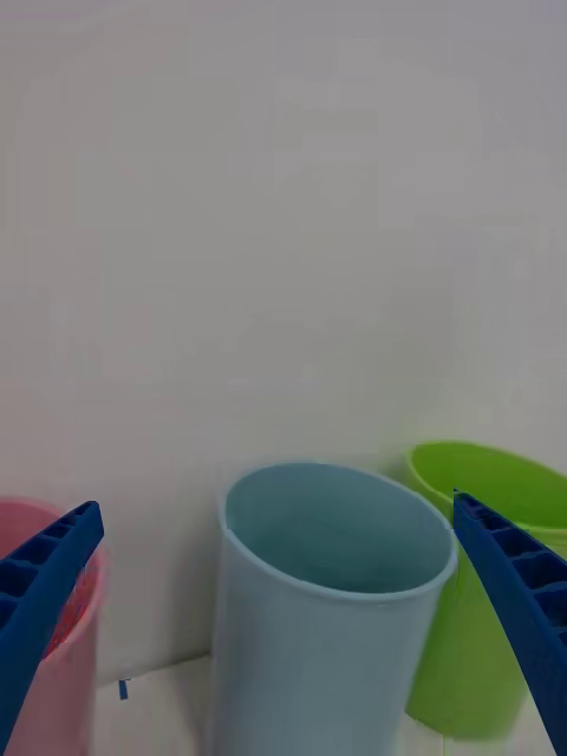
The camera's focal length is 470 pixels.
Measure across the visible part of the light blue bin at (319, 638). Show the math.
Real size ~ 13.9 cm
Edges: (217, 606), (431, 619)
Apparent size = sqrt((431 - 217)**2 + (619 - 606)**2) = 214 px
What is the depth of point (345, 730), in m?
0.288
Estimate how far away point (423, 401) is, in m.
0.463
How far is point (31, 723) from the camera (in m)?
0.194
